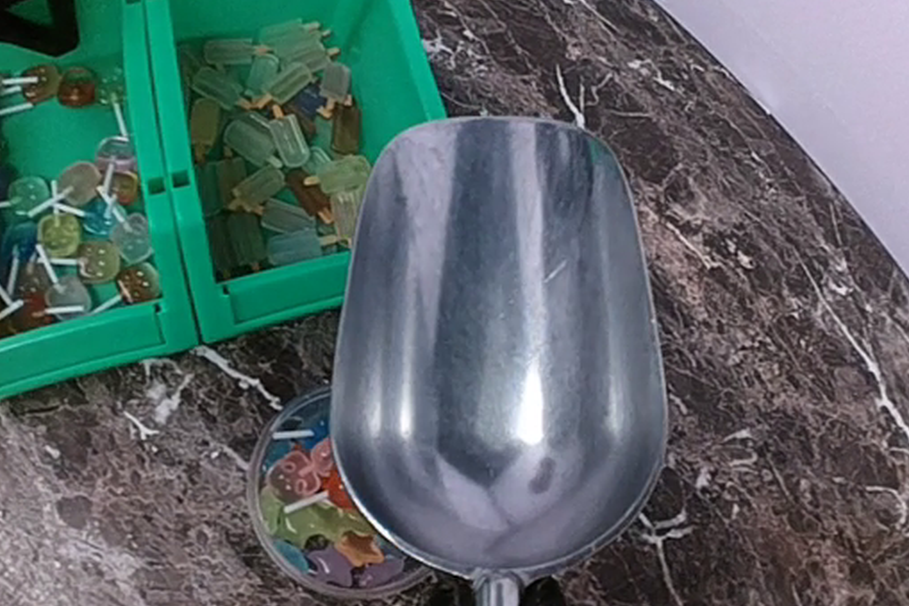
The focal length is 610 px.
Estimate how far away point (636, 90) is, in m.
0.445
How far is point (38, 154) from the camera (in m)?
0.241
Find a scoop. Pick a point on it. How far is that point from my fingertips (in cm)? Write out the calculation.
Where the fingertips would meet: at (494, 603), depth ≈ 9.4 cm
Scoop: at (499, 415), depth ≈ 10.9 cm
Forward = object depth − fingertip depth = 10.9 − 9.4 = 1.5 cm
Right of the fingertips ≈ 0.1 cm
Down from the fingertips ≈ -3.0 cm
Straight-line distance = √(forward² + right² + down²) = √(1.5² + 0.1² + (-3.0)²) = 3.4 cm
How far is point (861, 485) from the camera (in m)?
0.374
